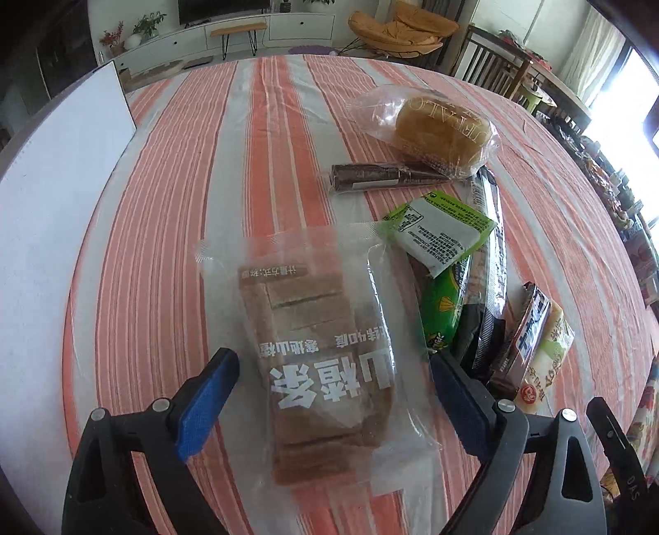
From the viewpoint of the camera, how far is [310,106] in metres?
0.218

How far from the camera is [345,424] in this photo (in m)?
0.094

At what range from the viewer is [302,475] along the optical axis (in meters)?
0.093

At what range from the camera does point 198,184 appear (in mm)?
161

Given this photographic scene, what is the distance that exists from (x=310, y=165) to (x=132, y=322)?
0.166 metres

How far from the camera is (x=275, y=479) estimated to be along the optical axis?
9.4 centimetres

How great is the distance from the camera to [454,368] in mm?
92

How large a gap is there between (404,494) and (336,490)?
0.038 m

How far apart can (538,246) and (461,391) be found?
20.0cm

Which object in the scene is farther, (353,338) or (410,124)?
(410,124)

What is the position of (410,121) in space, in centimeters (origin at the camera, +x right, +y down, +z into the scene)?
(6.1, -12.6, 16.2)

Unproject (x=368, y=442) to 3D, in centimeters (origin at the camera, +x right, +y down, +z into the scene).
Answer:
(1.6, 7.2, 9.7)

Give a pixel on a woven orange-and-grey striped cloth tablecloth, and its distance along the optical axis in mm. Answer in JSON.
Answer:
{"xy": [173, 255], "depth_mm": 136}

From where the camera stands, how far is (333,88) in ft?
0.804

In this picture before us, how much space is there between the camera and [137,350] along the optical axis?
0.111m

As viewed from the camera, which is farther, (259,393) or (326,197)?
(326,197)

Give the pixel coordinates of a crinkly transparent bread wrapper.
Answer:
(433, 128)

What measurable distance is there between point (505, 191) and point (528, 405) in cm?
20.7

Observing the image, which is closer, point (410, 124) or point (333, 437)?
point (333, 437)
